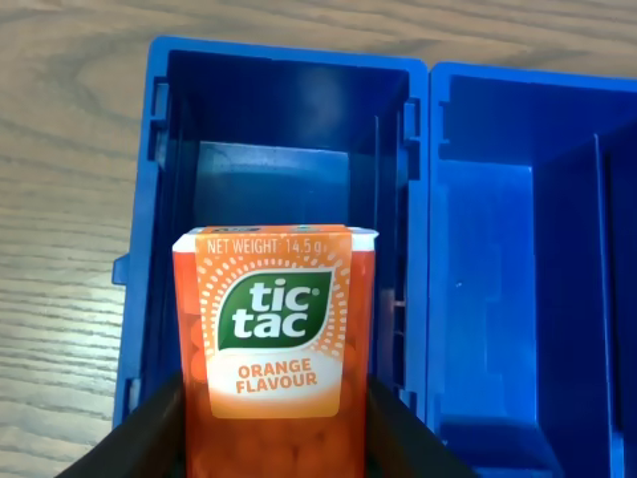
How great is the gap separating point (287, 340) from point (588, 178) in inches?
7.45

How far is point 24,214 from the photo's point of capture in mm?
204

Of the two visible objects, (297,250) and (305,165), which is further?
(305,165)

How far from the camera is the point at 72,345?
0.657 feet

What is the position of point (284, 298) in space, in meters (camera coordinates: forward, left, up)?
(0.079, 0.006, -0.011)

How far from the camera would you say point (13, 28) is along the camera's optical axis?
0.22 metres

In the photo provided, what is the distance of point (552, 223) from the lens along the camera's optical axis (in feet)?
0.76

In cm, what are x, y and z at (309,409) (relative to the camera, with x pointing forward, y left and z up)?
(8.0, 0.2, -3.2)

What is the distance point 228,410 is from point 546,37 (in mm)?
287

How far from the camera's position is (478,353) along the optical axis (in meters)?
0.23

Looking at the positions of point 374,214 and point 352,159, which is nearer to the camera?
point 374,214

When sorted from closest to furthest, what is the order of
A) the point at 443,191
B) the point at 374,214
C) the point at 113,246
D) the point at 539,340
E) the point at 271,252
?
the point at 271,252
the point at 443,191
the point at 374,214
the point at 113,246
the point at 539,340

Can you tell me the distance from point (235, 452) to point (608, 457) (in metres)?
0.18

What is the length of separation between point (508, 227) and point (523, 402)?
9.0 centimetres

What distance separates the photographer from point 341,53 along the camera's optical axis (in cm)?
15.8

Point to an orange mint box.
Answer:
(276, 352)

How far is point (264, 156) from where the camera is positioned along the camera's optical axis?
0.22 m

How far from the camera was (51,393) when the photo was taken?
195mm
